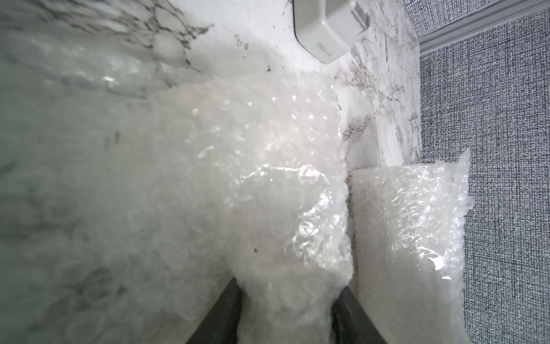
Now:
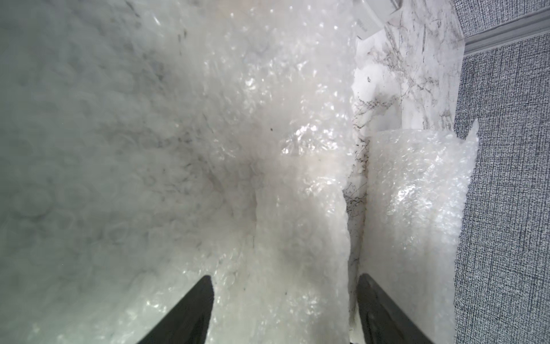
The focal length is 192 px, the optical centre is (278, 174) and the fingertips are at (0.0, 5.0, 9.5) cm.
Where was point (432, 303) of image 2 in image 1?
out of view
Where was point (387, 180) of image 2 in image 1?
[379, 229]
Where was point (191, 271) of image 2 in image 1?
out of view
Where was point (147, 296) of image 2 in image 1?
out of view
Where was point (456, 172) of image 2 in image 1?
[455, 211]
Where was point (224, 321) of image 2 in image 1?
out of view
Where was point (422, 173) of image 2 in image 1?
[418, 217]
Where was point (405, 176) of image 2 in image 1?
[400, 223]
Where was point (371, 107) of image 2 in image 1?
[346, 138]
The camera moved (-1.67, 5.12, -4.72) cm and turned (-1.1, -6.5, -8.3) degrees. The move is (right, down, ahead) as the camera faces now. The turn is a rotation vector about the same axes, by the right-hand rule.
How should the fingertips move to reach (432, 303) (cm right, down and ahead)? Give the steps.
Same point in image 1: out of view, so can't triangulate
Estimated depth ≈ 18.4 cm
Right of the camera ≈ 14.7 cm
Down from the camera ≈ 11.6 cm
From the fingertips = (right, down, depth) − fingertips = (14.7, 11.6, 18.4) − (0.0, 5.0, 9.5) = (14.7, 6.6, 8.9) cm
Between the fingers? no
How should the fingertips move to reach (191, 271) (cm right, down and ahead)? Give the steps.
Same point in image 1: out of view, so can't triangulate
Estimated depth ≈ 12.2 cm
Right of the camera ≈ -5.6 cm
Down from the camera ≈ 5.7 cm
From the fingertips = (right, down, depth) − fingertips = (-5.6, 5.7, 12.2) − (0.0, 5.0, 9.5) = (-5.6, 0.7, 2.7) cm
Between the fingers? no
